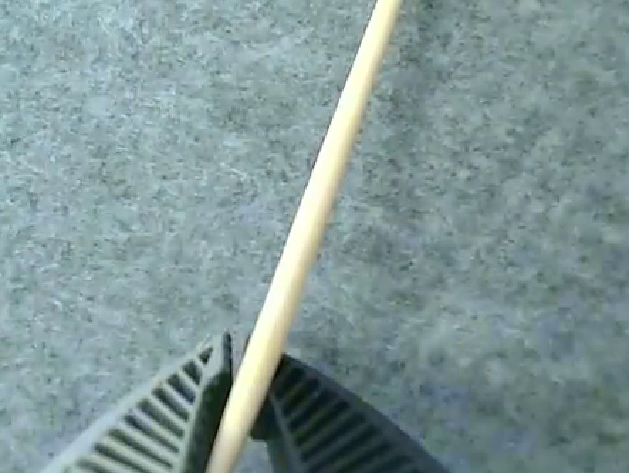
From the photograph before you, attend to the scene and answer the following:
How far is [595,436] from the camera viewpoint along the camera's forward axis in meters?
0.144

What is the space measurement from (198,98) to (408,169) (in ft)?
0.187

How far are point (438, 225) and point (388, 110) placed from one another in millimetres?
32

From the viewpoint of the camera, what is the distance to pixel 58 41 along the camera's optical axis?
0.562 ft

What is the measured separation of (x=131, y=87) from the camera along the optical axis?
6.59 inches

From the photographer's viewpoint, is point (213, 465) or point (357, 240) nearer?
point (213, 465)

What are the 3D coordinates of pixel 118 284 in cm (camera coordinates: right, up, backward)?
(-4.8, -1.2, -15.4)

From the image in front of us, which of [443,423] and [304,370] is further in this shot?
[443,423]

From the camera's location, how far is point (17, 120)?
0.166m

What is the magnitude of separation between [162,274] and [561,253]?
9.5cm

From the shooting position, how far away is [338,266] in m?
0.154

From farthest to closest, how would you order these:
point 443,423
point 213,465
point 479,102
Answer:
point 479,102, point 443,423, point 213,465

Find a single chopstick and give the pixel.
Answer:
[315,192]

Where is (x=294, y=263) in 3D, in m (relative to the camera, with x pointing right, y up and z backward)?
(-0.003, -0.005, -0.108)

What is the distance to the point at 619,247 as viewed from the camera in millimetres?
155

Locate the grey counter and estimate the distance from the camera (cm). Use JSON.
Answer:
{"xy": [19, 121], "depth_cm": 16.5}

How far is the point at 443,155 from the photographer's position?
16.1 centimetres

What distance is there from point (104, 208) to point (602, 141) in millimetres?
124

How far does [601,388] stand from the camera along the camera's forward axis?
5.77 inches
